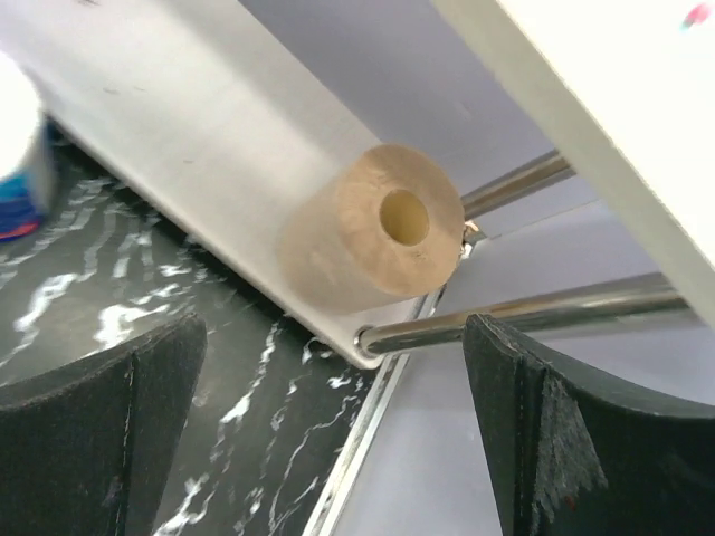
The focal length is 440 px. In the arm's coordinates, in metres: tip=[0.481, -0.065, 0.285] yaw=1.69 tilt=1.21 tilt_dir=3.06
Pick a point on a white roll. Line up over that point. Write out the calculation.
White roll: at (28, 179)
Going straight down, the gripper lands at: (193, 368)
Error right in the image: about -0.125 m
Error up in the image: about 0.109 m
Image right, in the arm's axes = (cos(yaw), sin(yaw)) = (cos(1.69), sin(1.69)) = (-0.119, 0.993)
Image up, in the arm's axes = (-sin(yaw), cos(yaw)) = (-0.993, -0.119)
Move = error right * image right + error up * image up = -0.125 * (-0.119, 0.993) + 0.109 * (-0.993, -0.119) = (-0.093, -0.137) m
Target = tip + move = (0.481, -0.065) + (-0.093, -0.137) = (0.388, -0.202) m
Length of the move = sqrt((-0.093)^2 + (-0.137)^2) = 0.166 m
Lined up already (within 0.02 m)? 0.166 >= 0.02, so no
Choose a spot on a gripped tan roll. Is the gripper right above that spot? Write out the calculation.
Gripped tan roll: at (373, 242)
Going straight down, the gripper lands at: (193, 368)
Error right in the image: about 0.076 m
Error up in the image: about 0.071 m
Image right, in the arm's axes = (cos(yaw), sin(yaw)) = (cos(1.69), sin(1.69)) = (-0.119, 0.993)
Image up, in the arm's axes = (-sin(yaw), cos(yaw)) = (-0.993, -0.119)
Move = error right * image right + error up * image up = 0.076 * (-0.119, 0.993) + 0.071 * (-0.993, -0.119) = (-0.080, 0.067) m
Target = tip + move = (0.481, -0.065) + (-0.080, 0.067) = (0.401, 0.002) m
Length of the move = sqrt((-0.080)^2 + 0.067^2) = 0.104 m
Lined up (within 0.02 m)? 0.104 >= 0.02, so no
